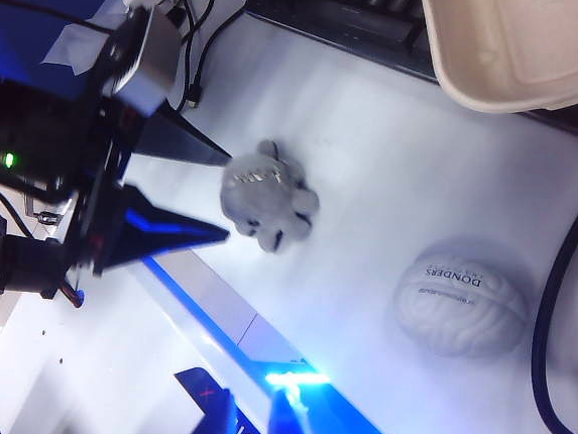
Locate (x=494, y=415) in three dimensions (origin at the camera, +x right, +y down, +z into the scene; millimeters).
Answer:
(123, 118, 274)

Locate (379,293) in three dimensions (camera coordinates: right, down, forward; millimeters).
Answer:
(65, 54, 327)

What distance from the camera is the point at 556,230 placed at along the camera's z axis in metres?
0.27

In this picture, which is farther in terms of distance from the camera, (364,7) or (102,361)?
(102,361)

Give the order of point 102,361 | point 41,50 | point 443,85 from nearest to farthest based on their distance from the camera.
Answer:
point 443,85 → point 102,361 → point 41,50

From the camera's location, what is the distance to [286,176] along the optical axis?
0.37 meters

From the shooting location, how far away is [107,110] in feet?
0.86

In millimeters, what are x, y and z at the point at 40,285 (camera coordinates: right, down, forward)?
(-272, 75, 511)

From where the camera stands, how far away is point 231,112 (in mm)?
445

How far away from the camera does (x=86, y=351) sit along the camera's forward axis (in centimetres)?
50.2

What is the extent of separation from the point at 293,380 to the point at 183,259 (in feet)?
0.54

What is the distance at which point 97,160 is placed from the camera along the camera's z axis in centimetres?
26.3

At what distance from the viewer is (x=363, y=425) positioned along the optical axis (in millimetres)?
316

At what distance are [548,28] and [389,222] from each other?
152 mm

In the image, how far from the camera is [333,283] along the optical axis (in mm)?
350

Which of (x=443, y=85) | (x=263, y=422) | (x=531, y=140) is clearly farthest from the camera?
(x=263, y=422)

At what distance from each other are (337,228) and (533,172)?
0.458 feet

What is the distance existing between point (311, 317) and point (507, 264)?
0.480 feet

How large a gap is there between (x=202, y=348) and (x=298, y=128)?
0.21 m

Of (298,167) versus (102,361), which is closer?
(298,167)

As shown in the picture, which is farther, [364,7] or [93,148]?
[364,7]

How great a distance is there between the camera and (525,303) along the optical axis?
257 mm

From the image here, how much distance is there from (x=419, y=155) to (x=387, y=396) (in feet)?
0.55
